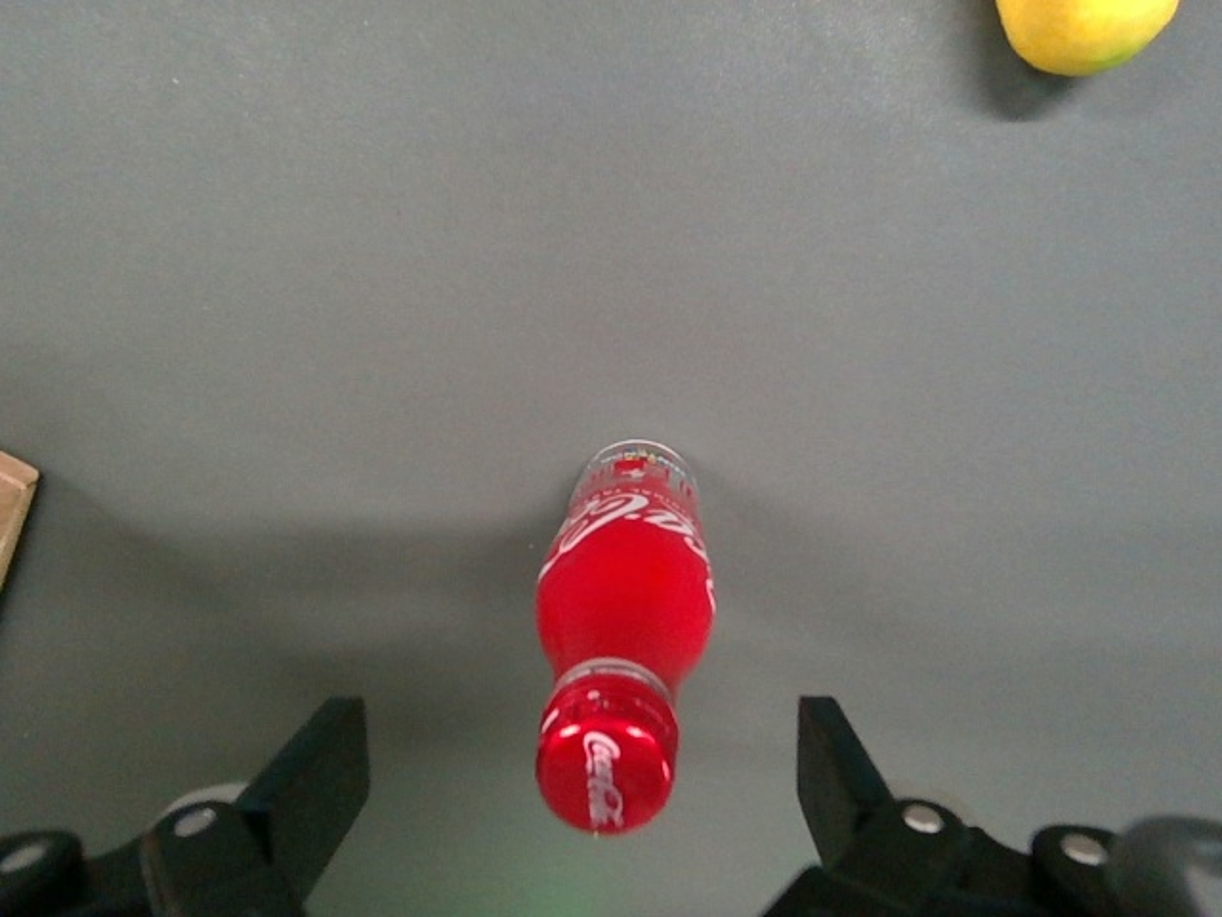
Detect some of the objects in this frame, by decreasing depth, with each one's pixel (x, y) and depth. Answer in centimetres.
1. brown wooden block: [18, 480], 30.9 cm
2. red coca-cola bottle: [625, 604], 18.2 cm

